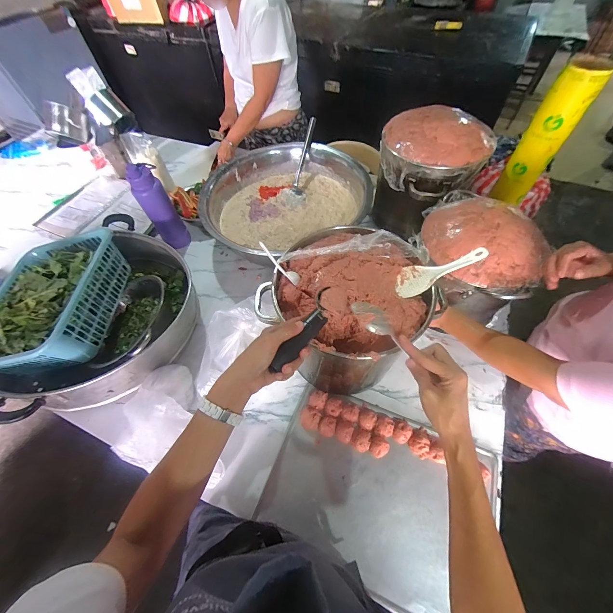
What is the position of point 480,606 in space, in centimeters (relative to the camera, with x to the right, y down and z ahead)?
(17.0, 29.3, 26.6)

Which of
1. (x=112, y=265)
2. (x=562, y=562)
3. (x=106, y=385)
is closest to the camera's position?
(x=106, y=385)

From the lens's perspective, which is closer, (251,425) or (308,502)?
(308,502)

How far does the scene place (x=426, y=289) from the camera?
20.07 inches

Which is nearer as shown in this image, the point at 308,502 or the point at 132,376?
the point at 308,502

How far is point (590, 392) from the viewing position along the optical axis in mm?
405

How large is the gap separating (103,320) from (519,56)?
6.297ft

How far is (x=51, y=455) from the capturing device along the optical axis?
1.32 metres

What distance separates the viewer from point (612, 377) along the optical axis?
390 mm

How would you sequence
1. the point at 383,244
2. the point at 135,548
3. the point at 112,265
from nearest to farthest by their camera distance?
the point at 135,548, the point at 383,244, the point at 112,265

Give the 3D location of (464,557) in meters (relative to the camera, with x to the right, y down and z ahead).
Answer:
(0.169, 0.269, 0.293)

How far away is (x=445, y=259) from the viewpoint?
601 mm

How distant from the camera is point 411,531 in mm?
558

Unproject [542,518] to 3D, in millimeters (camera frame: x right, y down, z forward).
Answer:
(961, 861, 1109)

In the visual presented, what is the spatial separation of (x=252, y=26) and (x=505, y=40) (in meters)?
1.20

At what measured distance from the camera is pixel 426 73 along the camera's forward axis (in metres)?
1.37

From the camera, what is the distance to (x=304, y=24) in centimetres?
166.6

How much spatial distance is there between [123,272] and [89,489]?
120.7 centimetres

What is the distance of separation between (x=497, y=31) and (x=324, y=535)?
2182mm

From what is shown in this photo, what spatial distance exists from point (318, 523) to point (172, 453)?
1.338 ft

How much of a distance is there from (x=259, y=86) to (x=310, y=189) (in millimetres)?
444

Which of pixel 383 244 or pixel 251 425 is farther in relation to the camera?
pixel 251 425

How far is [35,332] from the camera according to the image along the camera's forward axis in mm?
625
